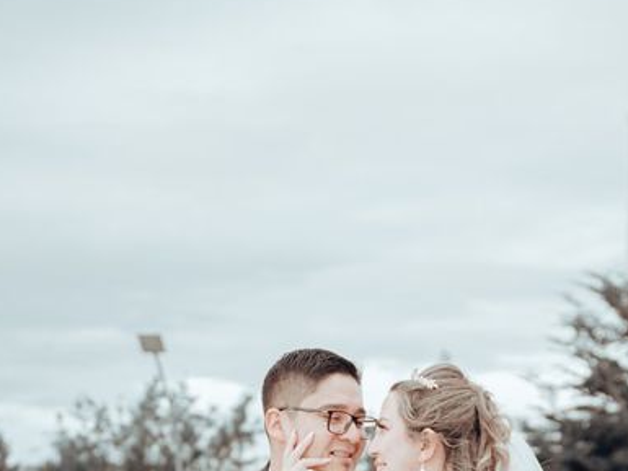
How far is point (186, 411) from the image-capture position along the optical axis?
25547mm

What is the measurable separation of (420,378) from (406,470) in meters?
0.33

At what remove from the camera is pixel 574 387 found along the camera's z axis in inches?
1041

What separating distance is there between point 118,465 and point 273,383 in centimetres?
2177

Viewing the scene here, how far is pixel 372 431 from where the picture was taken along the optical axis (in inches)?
191

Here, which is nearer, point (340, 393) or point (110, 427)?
point (340, 393)

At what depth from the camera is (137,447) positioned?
25.6 m

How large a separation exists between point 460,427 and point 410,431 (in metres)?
0.18

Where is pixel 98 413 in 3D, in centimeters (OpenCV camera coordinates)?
(-418, 346, 2653)

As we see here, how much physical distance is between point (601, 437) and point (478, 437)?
21.3 meters

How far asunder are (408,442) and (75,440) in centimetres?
2268

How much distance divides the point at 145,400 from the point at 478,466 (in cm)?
2209

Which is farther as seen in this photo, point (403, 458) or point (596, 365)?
point (596, 365)

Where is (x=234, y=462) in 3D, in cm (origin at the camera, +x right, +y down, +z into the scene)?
(-147, 417, 2497)

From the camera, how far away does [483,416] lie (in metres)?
4.87

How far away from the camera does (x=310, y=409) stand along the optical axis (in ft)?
15.9

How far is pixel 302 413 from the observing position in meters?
4.84

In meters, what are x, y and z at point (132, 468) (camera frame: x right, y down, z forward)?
(-3.39, 4.37, 25.54)

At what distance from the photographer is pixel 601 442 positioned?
83.7 ft

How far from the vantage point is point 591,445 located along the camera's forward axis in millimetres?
25347

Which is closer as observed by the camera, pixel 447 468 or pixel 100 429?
pixel 447 468
